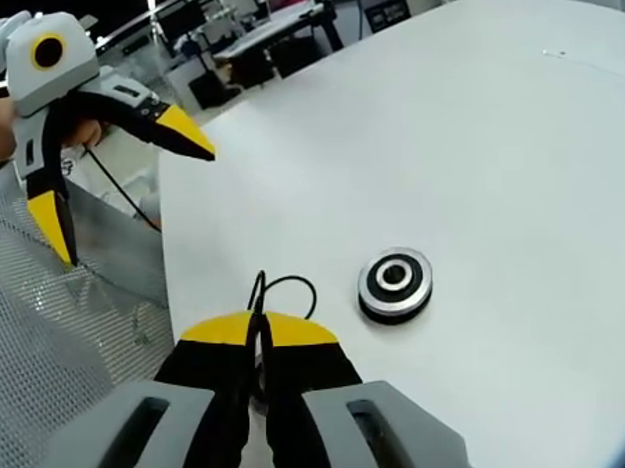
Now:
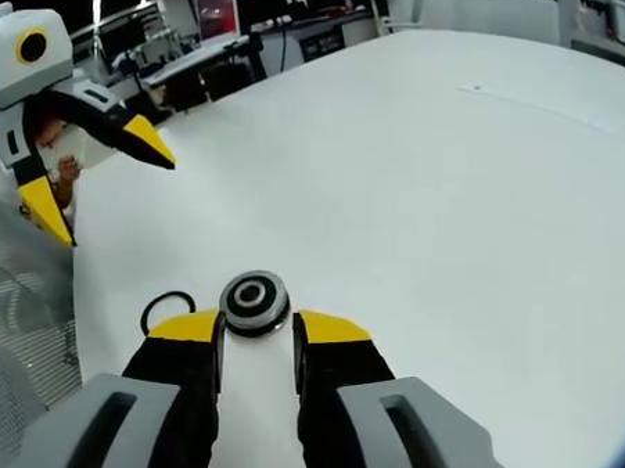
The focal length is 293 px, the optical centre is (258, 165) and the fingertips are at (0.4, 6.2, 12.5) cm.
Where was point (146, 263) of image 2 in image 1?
[219, 252]
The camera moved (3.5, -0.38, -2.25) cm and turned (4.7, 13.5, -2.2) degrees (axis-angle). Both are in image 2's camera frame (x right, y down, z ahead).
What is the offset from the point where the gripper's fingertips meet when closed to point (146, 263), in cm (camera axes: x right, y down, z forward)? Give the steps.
Same point in image 1: (219, 252)
Lens distortion: too large to triangulate
Depth ≈ 24.1 cm
Right of the camera ≈ -10.2 cm
Down from the camera ≈ 8.9 cm
From the fingertips = (right, down, depth) - fingertips = (-10.2, 8.9, 24.1) - (0.4, 6.2, 12.5) = (-10.6, 2.7, 11.6) cm
If I closed now, would that point be between the fingertips? no
